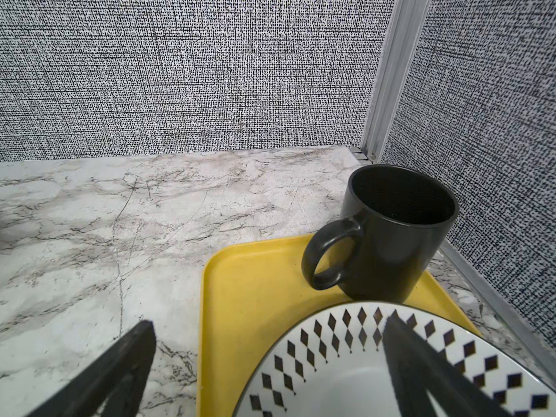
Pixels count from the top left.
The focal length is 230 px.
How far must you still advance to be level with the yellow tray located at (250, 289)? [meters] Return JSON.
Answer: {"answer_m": 0.105}
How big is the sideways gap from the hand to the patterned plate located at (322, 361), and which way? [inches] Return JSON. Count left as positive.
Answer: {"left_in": -1.5}
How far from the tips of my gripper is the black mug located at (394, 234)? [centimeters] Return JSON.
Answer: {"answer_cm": 12.0}
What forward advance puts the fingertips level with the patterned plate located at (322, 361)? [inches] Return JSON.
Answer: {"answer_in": 1.6}
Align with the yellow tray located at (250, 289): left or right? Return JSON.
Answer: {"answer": "left"}
